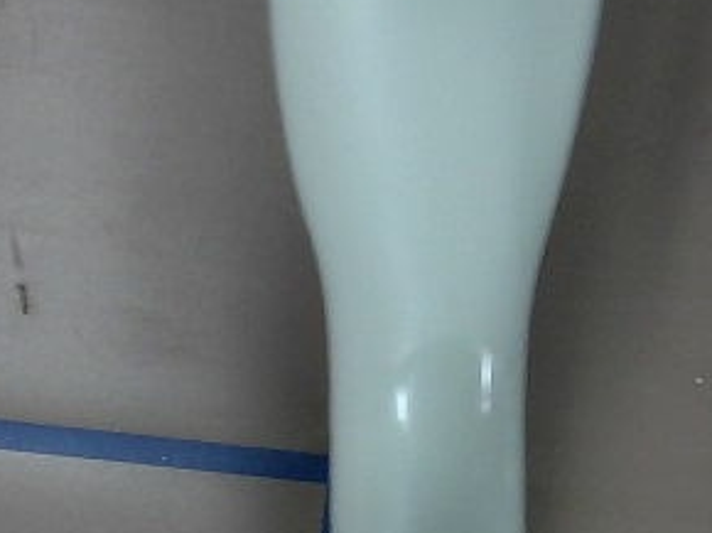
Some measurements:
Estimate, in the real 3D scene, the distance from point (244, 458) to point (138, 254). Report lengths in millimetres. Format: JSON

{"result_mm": 72}

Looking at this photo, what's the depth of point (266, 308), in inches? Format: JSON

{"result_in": 13.4}

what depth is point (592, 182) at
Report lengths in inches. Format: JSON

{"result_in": 13.0}

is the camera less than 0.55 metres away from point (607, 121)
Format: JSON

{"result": true}

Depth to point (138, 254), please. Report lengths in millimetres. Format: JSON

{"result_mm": 334}

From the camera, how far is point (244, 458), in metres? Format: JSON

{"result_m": 0.352}

